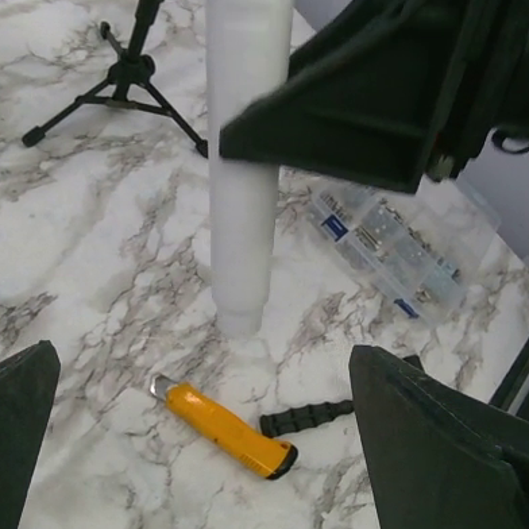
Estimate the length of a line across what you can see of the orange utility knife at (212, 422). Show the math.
Real size ≈ 13.8 cm
Edge pixels: (151, 387), (289, 467)
Size in the image = √((289 - 151)² + (467 - 387)²) = 160 px
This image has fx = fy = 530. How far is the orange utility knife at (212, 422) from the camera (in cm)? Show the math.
Depth = focal length × real size / size in the image = 530 × 13.8 / 160 = 45.7 cm
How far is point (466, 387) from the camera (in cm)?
60.5
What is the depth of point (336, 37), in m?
0.227
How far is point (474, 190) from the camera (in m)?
0.753
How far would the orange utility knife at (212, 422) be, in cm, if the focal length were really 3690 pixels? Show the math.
Depth = focal length × real size / size in the image = 3690 × 13.8 / 160 = 318.3 cm
